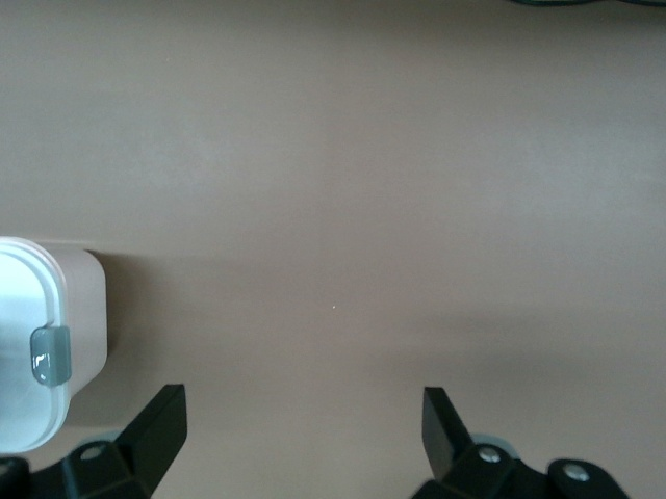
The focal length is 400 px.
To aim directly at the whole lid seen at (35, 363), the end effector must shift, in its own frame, down.
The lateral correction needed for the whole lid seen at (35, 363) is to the left.
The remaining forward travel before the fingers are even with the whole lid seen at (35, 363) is 266 millimetres.
